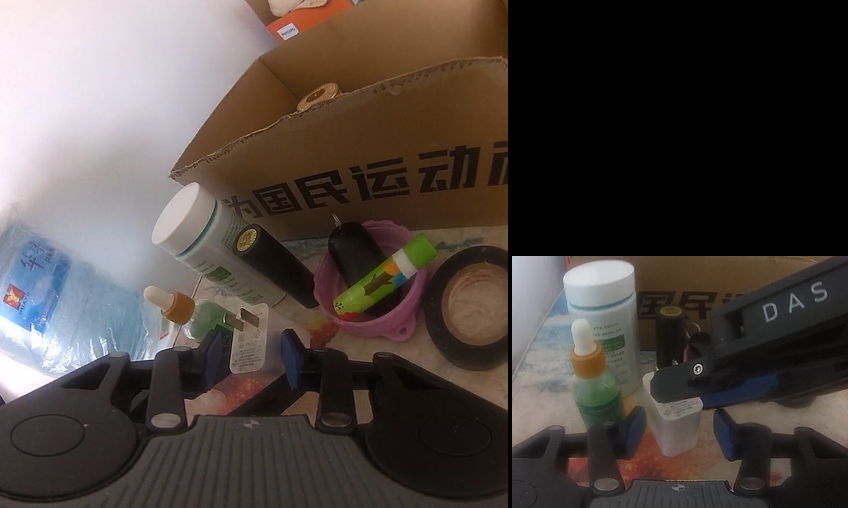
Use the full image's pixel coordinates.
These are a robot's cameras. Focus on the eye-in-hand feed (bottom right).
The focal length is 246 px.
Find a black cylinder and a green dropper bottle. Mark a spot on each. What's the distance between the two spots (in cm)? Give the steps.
Black cylinder: pixel (669, 336), depth ≈ 17.1 cm
Green dropper bottle: pixel (596, 382), depth ≈ 13.2 cm
Difference across the image ≈ 4.9 cm
Depth difference = 17.1 − 13.2 = 3.9 cm
Total distance = √(difference across the image² + depth difference²) = √(4.9² + 3.9²) = 6.3 cm
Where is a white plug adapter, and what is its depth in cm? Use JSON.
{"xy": [679, 428], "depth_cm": 14.1}
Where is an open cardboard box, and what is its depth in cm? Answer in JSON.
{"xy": [705, 271], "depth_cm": 19.7}
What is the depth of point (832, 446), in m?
0.074
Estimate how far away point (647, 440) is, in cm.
17.1
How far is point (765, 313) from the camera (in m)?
0.063
